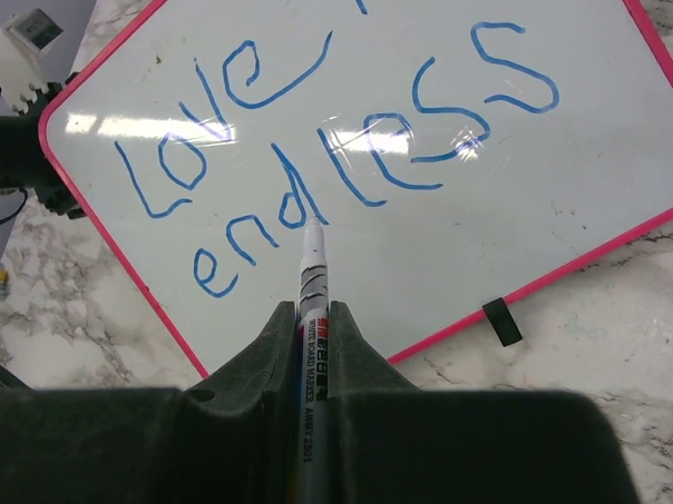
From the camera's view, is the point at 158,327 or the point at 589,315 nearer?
the point at 589,315

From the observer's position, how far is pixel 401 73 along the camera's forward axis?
25.1cm

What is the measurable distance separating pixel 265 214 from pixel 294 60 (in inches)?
3.83

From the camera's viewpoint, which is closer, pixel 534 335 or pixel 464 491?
pixel 464 491

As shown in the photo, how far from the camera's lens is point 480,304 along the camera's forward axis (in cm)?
27.8

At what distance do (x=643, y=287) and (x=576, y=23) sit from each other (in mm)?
157

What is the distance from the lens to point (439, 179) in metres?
0.26

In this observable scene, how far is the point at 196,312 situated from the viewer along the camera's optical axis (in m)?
0.33

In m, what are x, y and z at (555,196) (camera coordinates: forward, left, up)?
(0.246, -0.124, 0.032)

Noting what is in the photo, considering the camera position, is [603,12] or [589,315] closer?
[603,12]

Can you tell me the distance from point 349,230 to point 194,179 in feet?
0.36

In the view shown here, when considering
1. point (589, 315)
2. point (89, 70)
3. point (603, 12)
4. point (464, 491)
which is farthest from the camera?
point (89, 70)

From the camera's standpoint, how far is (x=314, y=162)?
275 millimetres

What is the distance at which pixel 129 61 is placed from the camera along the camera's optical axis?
0.941 ft

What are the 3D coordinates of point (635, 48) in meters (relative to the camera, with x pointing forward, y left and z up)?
(0.220, -0.152, 0.104)

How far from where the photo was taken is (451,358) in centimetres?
30.5

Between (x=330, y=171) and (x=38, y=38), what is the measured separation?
0.911 feet

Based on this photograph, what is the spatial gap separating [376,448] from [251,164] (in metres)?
0.27

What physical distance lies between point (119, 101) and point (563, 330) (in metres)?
0.33

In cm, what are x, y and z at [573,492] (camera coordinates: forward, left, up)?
(3.1, -1.7, -1.7)

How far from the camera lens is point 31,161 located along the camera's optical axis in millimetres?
327

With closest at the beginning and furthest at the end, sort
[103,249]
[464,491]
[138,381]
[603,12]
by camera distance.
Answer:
1. [464,491]
2. [603,12]
3. [138,381]
4. [103,249]

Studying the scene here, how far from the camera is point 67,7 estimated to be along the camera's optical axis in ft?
2.18
